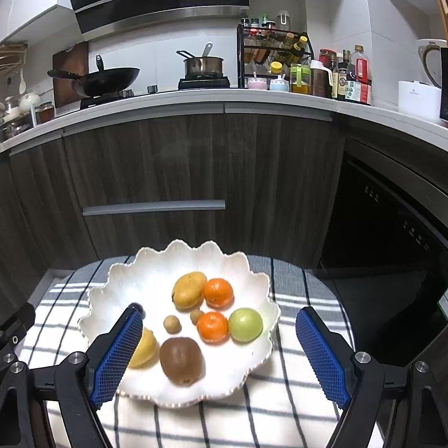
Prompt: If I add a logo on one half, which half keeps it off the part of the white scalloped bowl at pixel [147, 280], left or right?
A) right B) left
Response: A

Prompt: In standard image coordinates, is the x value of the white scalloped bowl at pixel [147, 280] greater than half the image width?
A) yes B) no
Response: B

